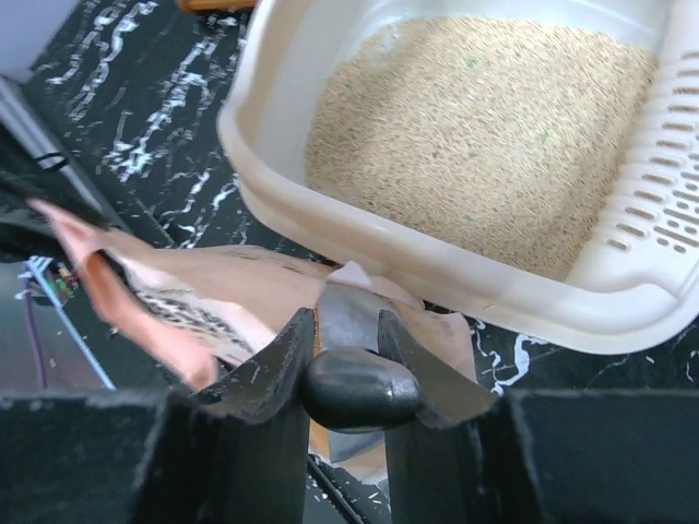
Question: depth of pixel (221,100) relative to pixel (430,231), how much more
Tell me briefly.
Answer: By about 3.8 inches.

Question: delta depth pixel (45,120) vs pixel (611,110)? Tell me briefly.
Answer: Estimated 8.5 inches.

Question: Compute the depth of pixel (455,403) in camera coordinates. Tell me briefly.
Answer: Looks like 2.8 inches.

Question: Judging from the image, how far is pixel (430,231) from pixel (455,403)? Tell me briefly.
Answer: My estimate is 12.8 inches.

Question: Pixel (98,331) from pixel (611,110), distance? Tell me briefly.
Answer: About 22.5 inches, straight-line.

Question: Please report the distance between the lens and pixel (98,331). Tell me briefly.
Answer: Depth: 19.5 inches.

